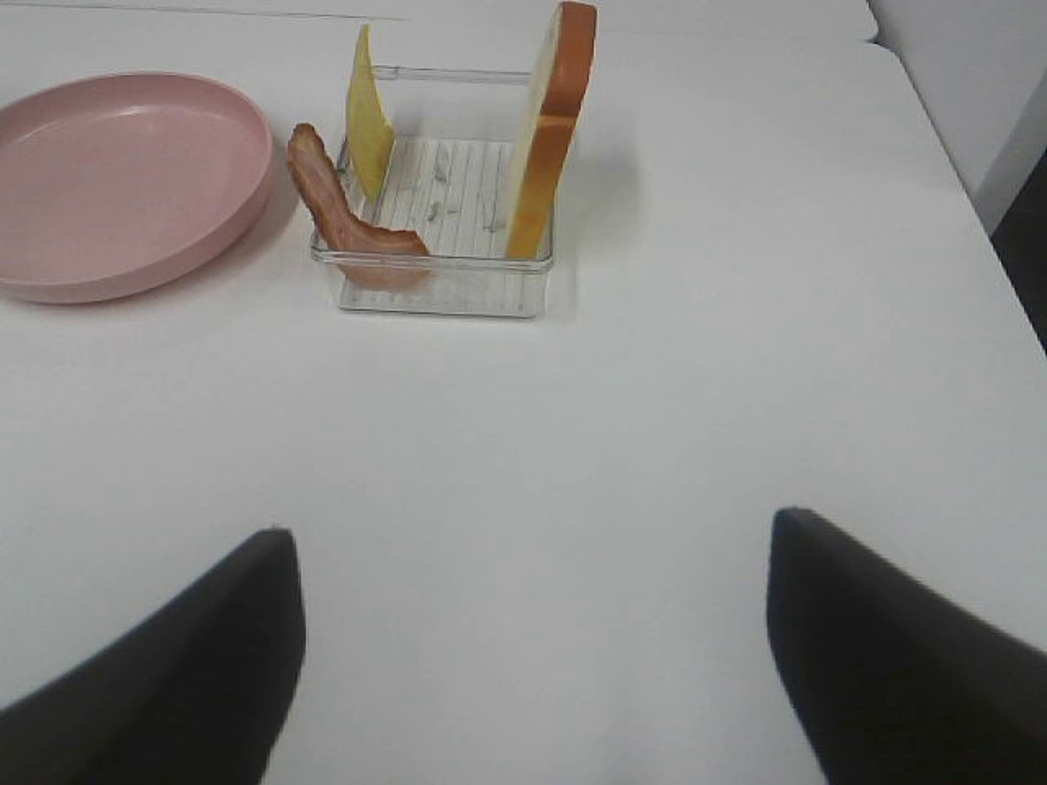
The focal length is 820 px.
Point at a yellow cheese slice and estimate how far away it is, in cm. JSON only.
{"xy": [368, 131], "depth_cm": 53.1}
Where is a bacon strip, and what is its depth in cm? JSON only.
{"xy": [314, 175], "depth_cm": 43.9}
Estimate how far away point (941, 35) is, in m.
0.602
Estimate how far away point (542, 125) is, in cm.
42.6
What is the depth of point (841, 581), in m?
0.097
